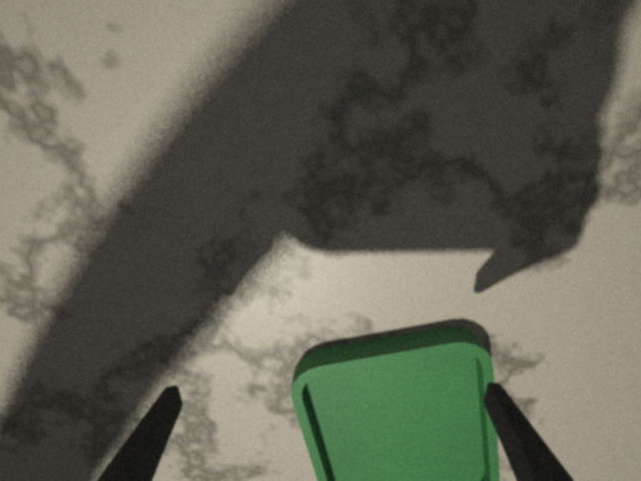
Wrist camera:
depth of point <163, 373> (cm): 15.7
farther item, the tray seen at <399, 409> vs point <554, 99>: tray seen at <399, 409>
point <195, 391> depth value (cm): 16.1
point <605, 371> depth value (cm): 15.3
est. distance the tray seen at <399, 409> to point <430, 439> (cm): 2.4
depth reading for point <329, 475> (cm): 17.1
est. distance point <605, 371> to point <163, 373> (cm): 18.9
